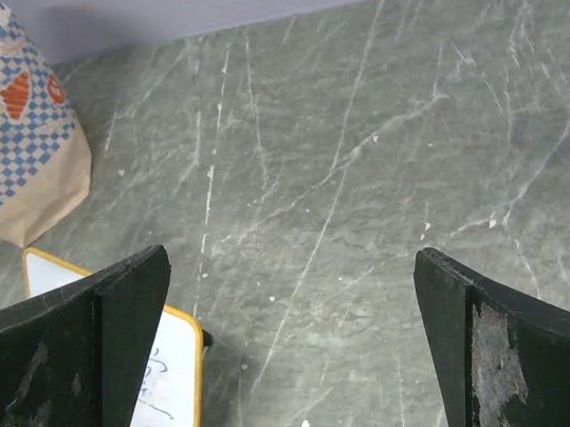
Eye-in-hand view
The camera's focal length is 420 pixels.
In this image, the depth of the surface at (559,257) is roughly 0.462 metres.
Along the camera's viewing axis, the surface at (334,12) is 0.678 metres out.
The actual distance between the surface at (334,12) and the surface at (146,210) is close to 0.451 metres.
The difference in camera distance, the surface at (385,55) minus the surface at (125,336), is 0.504 metres.
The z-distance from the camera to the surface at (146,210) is 0.687 metres.
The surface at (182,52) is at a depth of 0.771 metres.
